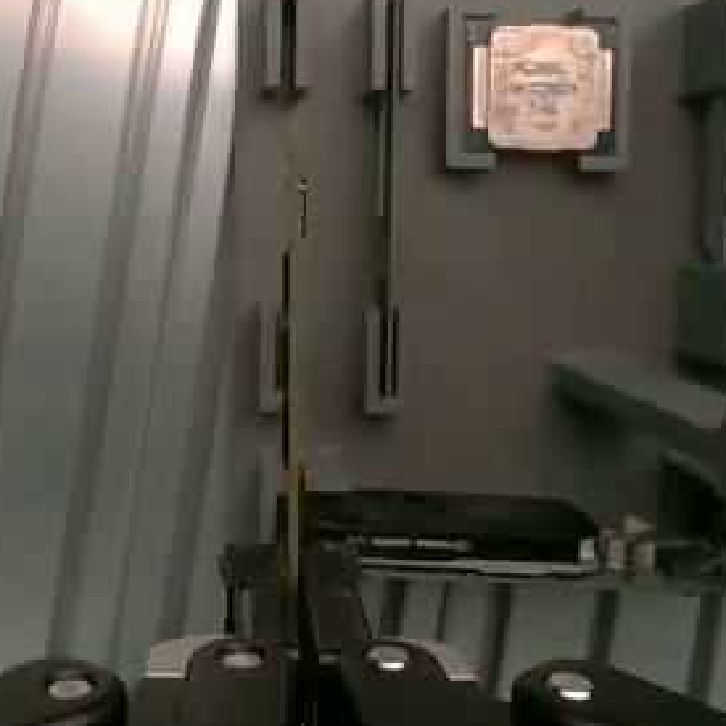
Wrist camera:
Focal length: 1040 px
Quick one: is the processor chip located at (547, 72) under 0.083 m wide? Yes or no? Yes.
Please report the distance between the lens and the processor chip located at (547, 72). About 362 mm.
